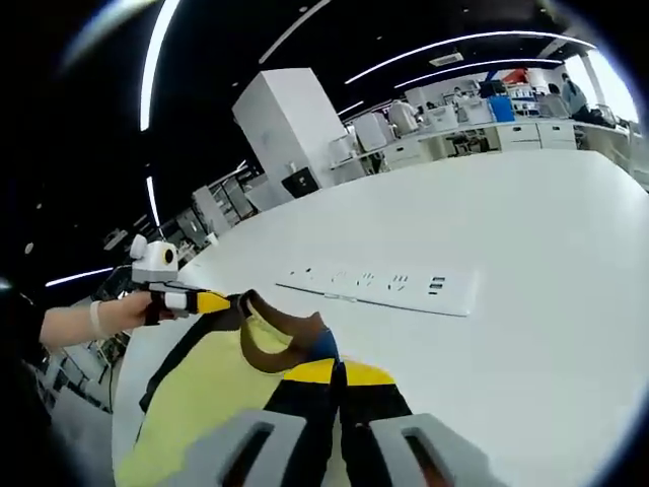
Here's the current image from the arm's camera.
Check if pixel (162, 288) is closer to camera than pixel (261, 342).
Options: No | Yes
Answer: No
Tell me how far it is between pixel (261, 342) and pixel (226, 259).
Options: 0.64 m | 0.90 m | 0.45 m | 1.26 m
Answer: 0.64 m
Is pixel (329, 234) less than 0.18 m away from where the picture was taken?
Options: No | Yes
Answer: No
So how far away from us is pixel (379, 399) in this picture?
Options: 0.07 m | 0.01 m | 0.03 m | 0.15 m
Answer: 0.07 m
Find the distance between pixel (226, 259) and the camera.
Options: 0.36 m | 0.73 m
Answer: 0.73 m
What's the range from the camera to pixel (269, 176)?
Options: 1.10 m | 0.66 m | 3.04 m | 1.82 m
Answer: 3.04 m
